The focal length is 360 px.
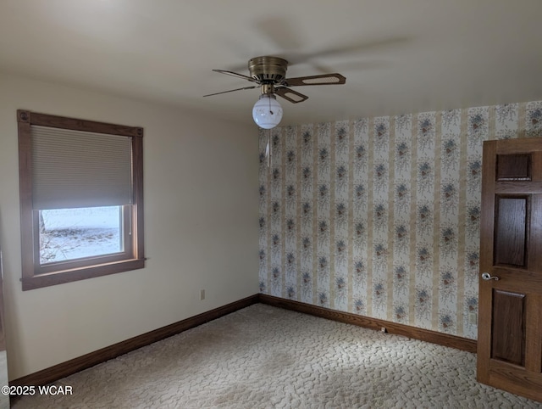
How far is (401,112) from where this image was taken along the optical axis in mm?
3797

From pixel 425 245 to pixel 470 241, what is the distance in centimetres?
42

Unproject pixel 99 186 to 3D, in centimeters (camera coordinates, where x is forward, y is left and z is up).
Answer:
(326, 154, 16)

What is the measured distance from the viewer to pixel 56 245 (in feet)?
10.1

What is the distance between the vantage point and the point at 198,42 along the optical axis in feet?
6.57

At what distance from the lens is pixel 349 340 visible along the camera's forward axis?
3.84 m

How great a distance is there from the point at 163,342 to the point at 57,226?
1555 millimetres

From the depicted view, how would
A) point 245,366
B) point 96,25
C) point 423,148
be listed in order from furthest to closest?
point 423,148 > point 245,366 > point 96,25

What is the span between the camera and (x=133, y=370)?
3.14m

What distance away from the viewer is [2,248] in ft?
8.86

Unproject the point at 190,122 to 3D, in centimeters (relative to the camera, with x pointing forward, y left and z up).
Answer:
(404, 89, 91)

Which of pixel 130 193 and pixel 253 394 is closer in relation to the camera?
pixel 253 394

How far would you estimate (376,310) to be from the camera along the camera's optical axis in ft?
13.6

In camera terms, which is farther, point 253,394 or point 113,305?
point 113,305

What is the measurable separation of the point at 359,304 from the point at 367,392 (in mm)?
1464

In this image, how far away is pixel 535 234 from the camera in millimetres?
2812

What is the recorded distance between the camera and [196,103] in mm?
3574

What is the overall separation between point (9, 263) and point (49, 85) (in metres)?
1.41

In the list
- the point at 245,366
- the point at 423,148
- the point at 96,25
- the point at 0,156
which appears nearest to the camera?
the point at 96,25

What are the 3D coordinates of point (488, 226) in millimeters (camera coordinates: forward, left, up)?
(3021, -1806, -187)

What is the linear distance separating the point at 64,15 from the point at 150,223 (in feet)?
7.42

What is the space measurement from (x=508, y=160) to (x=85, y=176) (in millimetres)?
3532

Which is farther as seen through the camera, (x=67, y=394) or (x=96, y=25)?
(x=67, y=394)
